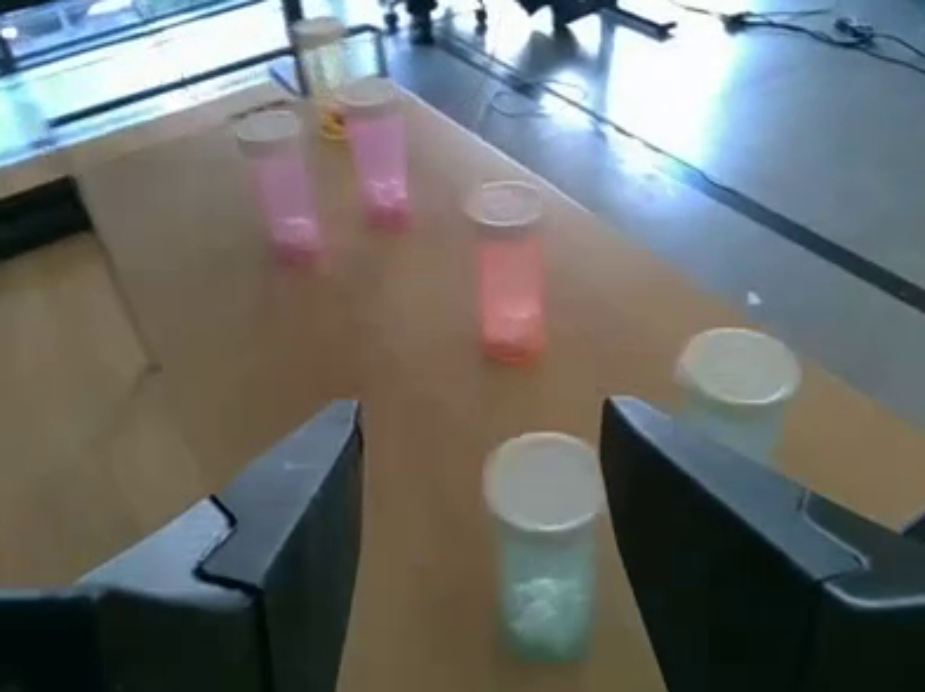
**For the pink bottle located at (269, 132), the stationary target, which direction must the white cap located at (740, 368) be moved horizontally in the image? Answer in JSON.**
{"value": "left"}

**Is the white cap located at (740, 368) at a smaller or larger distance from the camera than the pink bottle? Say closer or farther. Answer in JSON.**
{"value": "closer"}

